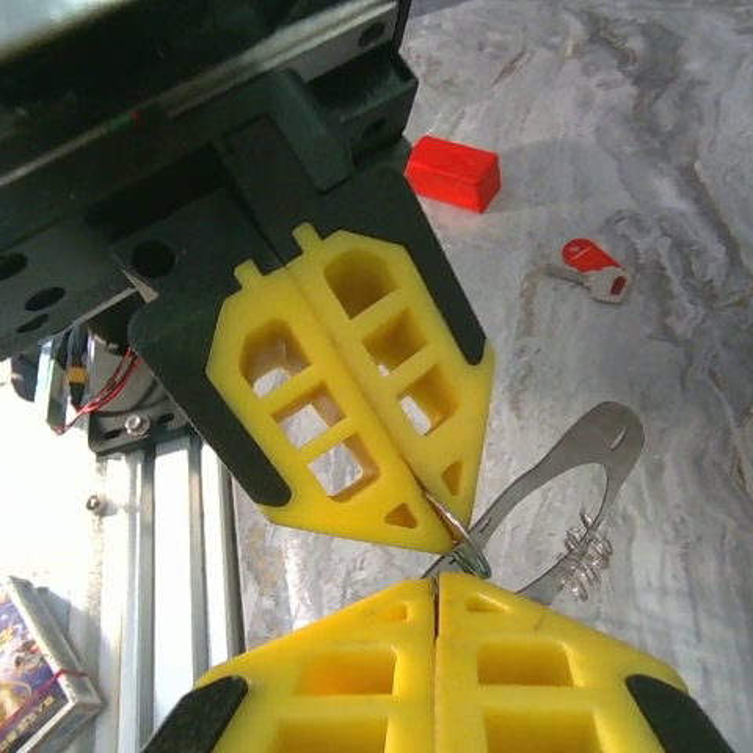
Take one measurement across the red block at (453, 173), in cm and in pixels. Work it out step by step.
Real size: about 3.8 cm
Edges: (446, 201), (462, 145)
Apparent size = sqrt((462 - 446)^2 + (201 - 145)^2) = 58 px
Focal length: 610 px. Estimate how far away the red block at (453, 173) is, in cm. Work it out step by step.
Distance = focal length * real size / apparent size = 610 * 3.8 / 58 = 40.0 cm
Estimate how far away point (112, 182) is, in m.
0.09
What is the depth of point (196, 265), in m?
0.10
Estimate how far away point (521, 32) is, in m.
0.52
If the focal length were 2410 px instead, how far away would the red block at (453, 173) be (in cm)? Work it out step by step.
Distance = focal length * real size / apparent size = 2410 * 3.8 / 58 = 157.9 cm
